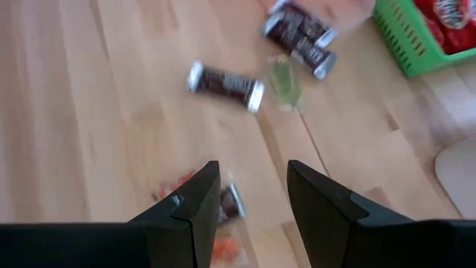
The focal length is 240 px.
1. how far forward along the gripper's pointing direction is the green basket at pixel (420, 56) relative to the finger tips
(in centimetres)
13.6 cm.
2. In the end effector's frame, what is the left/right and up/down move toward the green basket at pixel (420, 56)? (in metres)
Right: 0.159 m and up: 0.044 m.
